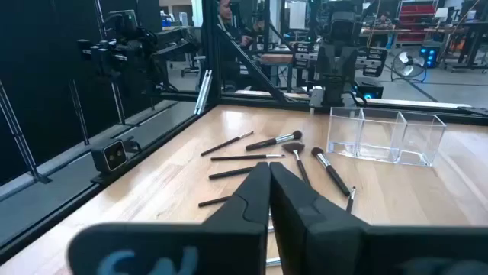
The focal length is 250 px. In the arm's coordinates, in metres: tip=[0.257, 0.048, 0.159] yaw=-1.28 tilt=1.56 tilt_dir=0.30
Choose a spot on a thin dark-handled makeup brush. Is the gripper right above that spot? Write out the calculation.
Thin dark-handled makeup brush: pixel (293, 147)
Going straight down, the gripper lands: below the image
Error right in the image ≈ 0.088 m
Error up in the image ≈ 0.365 m
Image right, in the arm's axes = (cos(yaw), sin(yaw)) = (cos(-1.28), sin(-1.28)) = (0.287, -0.958)
Image up, in the arm's axes = (-sin(yaw), cos(yaw)) = (0.958, 0.287)
Move = error right · image right + error up · image up = 0.088 · (0.287, -0.958) + 0.365 · (0.958, 0.287) = (0.375, 0.020) m
Target = tip + move = (0.257, 0.048) + (0.375, 0.020) = (0.632, 0.068) m
Length of the move = √(0.375² + 0.020²) = 0.376 m
Lined up (within 0.02 m)? 0.376 ≥ 0.02, so no
